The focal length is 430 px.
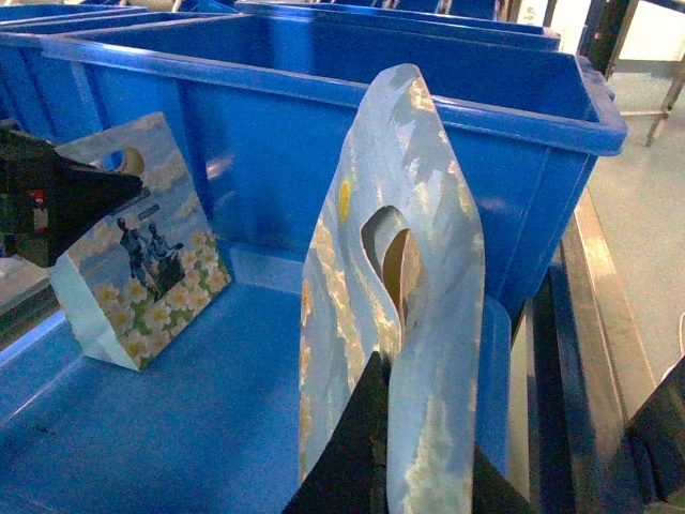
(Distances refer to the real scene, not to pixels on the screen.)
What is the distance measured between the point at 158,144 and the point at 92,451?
0.211 m

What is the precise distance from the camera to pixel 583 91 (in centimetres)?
34.6

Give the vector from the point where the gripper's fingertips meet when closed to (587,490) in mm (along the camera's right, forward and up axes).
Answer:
(119, 127, -99)

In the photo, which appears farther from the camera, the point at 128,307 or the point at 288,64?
the point at 288,64

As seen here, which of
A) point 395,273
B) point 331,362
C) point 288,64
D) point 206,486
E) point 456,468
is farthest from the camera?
point 288,64

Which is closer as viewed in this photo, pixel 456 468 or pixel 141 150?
pixel 456 468

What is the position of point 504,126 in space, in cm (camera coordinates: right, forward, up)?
(9.9, 27.2, 8.9)

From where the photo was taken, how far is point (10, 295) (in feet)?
1.139

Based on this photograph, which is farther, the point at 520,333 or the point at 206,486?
the point at 520,333

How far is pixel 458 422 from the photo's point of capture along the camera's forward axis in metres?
0.062

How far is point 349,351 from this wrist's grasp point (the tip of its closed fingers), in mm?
19

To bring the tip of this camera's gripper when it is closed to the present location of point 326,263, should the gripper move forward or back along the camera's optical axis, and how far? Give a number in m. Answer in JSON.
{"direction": "forward", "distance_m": 0.050}

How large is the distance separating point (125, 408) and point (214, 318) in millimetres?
95

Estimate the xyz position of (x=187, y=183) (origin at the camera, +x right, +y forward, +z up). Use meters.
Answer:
(-0.129, 0.337, 0.065)

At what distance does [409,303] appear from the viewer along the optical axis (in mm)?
81

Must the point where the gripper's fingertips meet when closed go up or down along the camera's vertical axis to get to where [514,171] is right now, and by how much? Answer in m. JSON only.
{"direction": "up", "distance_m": 0.087}

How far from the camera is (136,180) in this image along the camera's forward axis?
0.813ft

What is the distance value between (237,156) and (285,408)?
0.213m

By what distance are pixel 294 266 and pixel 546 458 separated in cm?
24.0

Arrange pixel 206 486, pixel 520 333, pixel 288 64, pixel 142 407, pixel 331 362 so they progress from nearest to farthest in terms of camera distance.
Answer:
1. pixel 331 362
2. pixel 206 486
3. pixel 142 407
4. pixel 520 333
5. pixel 288 64

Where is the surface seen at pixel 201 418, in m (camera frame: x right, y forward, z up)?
(-0.099, 0.281, -0.102)

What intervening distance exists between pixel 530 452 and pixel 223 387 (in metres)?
0.216

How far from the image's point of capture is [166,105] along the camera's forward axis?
366mm

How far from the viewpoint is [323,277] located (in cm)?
15.4

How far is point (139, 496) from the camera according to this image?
9.53 inches

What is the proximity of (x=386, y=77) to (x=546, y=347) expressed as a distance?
306mm

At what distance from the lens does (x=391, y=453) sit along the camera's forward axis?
67 mm
